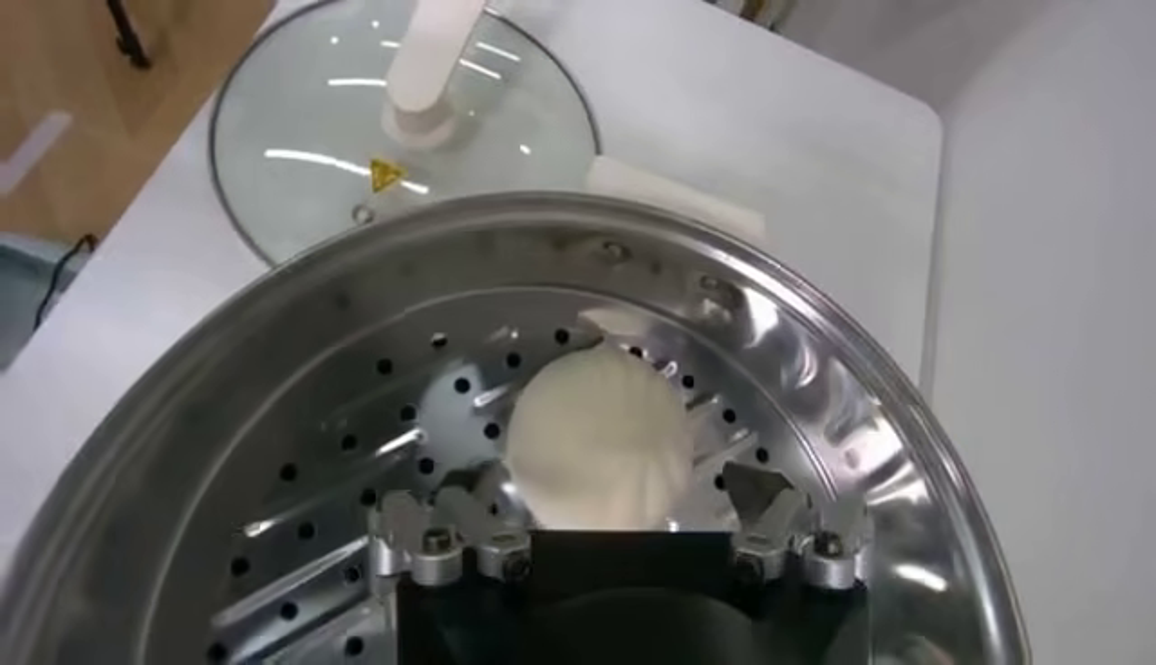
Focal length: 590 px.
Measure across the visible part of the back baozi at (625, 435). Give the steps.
True span ≈ 7.7 cm
Opposite edges: (506, 435), (692, 435)
Span in pixels = 692 − 506 = 186 px
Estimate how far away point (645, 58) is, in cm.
53.2
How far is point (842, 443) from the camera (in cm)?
24.1
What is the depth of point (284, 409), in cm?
22.7
